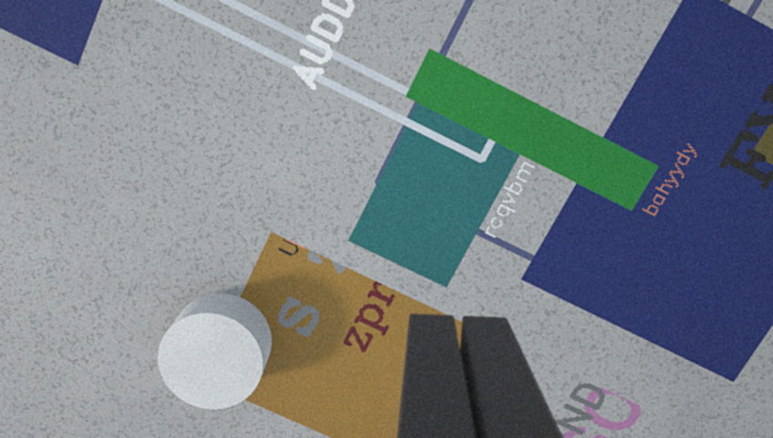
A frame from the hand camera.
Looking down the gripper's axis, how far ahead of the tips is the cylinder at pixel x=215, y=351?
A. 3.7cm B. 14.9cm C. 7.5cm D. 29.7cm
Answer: B
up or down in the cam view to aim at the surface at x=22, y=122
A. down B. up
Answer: B
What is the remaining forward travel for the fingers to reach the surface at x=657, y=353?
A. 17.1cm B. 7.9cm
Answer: A
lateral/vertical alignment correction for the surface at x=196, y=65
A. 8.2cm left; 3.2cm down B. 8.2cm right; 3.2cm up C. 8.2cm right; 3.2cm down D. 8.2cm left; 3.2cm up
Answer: D
